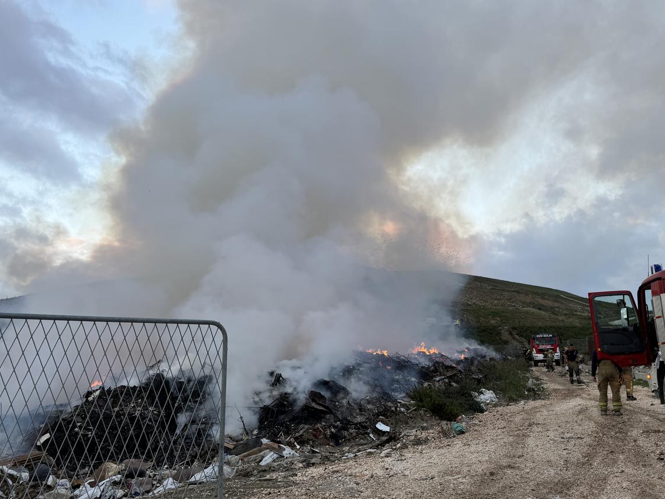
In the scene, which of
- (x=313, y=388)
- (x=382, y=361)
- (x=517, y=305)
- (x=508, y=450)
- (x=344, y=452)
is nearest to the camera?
(x=508, y=450)

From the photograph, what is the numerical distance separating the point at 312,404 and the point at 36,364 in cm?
779

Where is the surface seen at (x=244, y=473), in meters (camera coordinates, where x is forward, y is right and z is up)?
(7.83, -1.44, -3.66)

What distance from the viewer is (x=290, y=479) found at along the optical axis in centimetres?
721

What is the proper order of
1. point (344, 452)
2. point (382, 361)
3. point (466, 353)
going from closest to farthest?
point (344, 452) → point (382, 361) → point (466, 353)

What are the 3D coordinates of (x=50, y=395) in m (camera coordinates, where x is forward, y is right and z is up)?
(12.87, -7.53, -3.89)

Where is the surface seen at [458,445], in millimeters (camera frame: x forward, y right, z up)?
(8586, 2270, -3541)

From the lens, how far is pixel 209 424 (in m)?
9.65

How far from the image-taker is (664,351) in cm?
841

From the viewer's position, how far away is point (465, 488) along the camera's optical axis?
5.87 meters

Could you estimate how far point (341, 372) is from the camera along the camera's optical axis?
1440 cm

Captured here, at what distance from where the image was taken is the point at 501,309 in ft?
209

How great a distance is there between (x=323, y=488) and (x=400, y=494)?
114 centimetres

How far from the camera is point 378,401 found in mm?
12775

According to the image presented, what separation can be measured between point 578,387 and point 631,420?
28.8ft

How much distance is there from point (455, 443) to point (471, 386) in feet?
22.8

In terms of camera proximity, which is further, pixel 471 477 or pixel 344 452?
pixel 344 452

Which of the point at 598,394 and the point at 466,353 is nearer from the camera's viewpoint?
the point at 598,394

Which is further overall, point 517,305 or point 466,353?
point 517,305

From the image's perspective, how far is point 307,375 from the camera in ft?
44.2

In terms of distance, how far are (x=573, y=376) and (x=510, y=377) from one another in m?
2.76

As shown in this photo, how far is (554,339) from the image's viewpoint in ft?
99.1

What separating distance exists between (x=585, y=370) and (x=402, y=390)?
49.2ft
